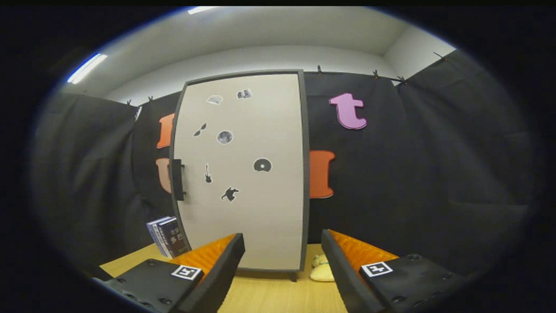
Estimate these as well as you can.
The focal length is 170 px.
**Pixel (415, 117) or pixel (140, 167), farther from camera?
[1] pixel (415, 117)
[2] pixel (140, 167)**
[2] pixel (140, 167)

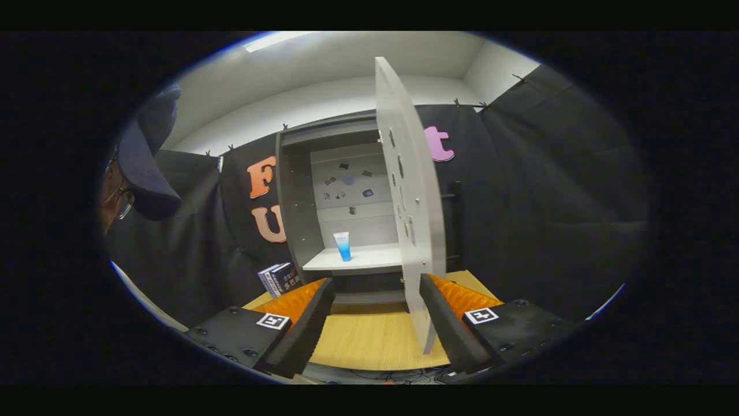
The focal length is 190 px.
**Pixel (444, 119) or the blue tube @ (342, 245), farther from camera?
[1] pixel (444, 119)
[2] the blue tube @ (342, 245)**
[1] pixel (444, 119)

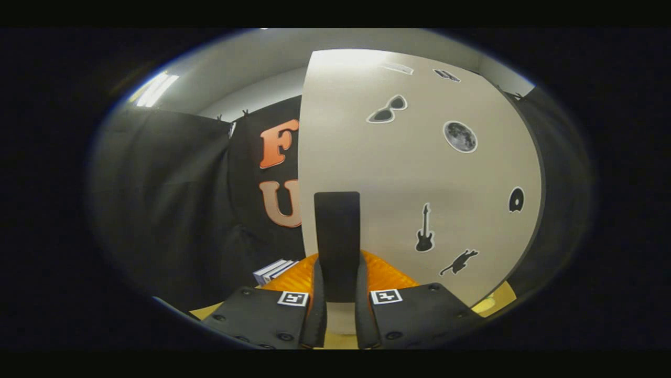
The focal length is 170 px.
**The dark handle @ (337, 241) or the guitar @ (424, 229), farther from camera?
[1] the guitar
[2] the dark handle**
[1] the guitar

